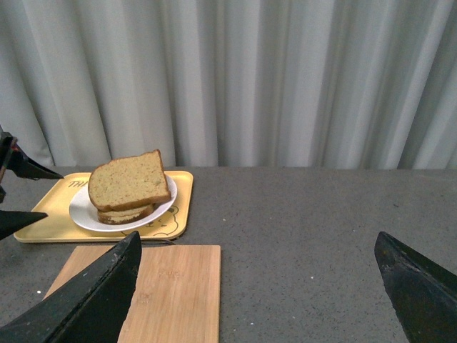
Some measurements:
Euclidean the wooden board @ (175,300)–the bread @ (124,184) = 0.234 m
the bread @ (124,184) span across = 0.136 m
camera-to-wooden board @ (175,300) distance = 0.377 m
